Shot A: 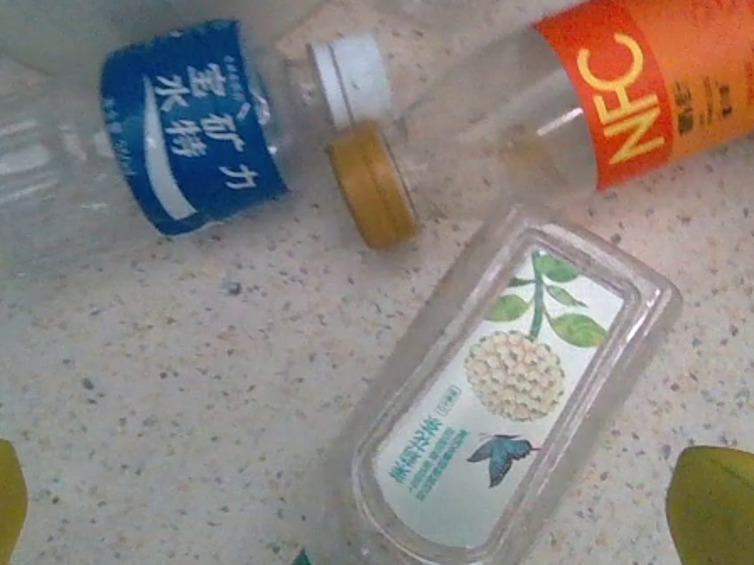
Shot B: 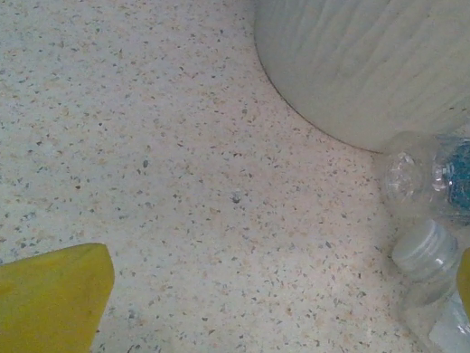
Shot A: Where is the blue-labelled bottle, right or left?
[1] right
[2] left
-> 2
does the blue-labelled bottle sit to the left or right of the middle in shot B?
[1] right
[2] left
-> 1
